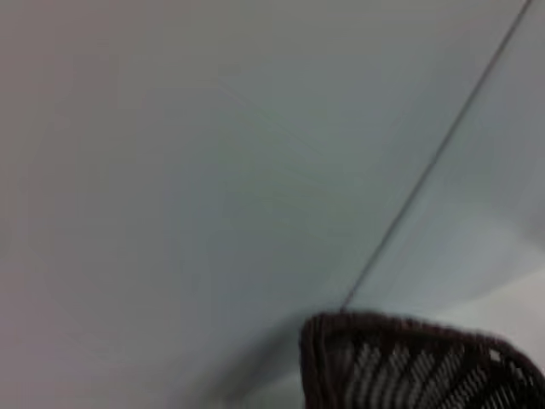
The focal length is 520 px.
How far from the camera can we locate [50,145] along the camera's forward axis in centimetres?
17.3

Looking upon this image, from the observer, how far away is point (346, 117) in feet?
0.856

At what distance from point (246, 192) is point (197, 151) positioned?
0.045 meters

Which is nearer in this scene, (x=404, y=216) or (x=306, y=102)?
(x=306, y=102)

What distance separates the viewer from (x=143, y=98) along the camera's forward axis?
0.598 ft

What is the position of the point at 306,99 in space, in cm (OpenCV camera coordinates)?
(1.8, -4.9, 23.4)

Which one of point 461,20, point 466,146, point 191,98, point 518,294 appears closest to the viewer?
point 191,98

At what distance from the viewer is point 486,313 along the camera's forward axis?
69.9cm

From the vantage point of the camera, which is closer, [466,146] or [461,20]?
[461,20]

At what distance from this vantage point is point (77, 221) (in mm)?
200

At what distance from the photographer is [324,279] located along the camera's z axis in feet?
1.206

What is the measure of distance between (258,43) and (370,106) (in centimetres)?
9.0

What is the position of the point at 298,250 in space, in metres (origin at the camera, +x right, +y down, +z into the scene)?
(0.019, 0.027, 0.318)

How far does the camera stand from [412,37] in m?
0.254

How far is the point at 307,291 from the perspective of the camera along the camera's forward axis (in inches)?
14.31

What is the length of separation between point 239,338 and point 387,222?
5.24 inches

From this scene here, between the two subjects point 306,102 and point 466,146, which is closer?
point 306,102

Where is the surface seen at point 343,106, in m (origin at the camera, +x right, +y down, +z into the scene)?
(0.038, -0.049, 0.254)

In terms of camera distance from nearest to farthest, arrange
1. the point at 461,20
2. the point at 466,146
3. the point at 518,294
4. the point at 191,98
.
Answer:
the point at 191,98
the point at 461,20
the point at 466,146
the point at 518,294

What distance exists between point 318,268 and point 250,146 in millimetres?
145

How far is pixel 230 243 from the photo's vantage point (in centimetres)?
26.9

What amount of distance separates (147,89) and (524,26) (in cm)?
24.8

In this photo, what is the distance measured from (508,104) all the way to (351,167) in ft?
0.515
